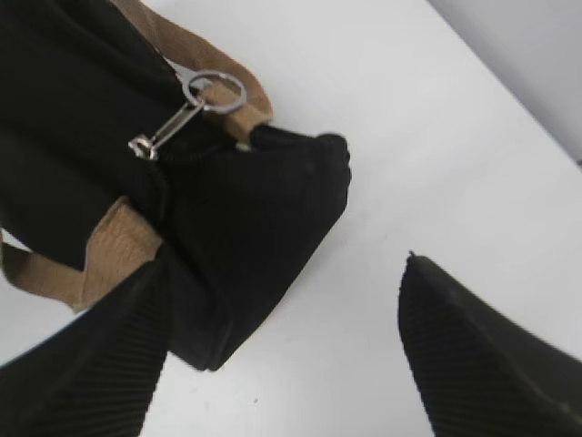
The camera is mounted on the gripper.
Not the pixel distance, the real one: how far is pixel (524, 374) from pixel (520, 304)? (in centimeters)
31.5

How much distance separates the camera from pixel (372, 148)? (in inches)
14.4

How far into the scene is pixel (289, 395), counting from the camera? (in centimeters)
32.4

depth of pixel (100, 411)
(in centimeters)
7.7

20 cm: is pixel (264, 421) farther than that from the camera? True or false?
true

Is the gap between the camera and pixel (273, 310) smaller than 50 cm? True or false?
true

